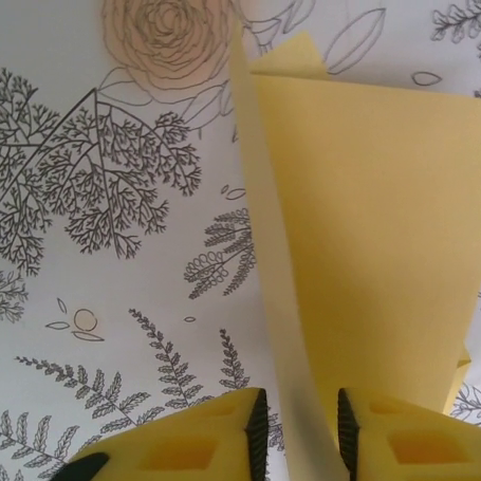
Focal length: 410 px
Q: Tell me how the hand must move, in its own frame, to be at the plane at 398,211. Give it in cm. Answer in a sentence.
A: Move 2.5 cm right, 3.5 cm up and 3.3 cm forward.
